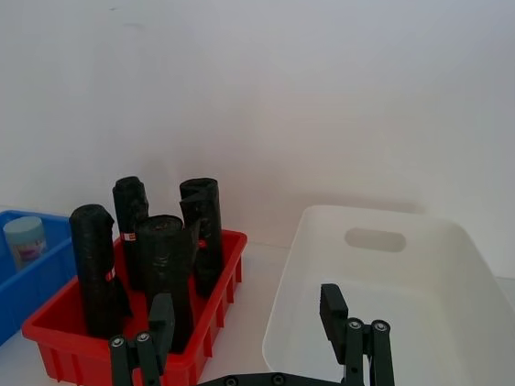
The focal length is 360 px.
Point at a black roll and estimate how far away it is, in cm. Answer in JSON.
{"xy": [200, 195], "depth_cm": 42.9}
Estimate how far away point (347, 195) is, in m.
0.555
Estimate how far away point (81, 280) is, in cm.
38.4
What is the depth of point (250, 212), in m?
0.615
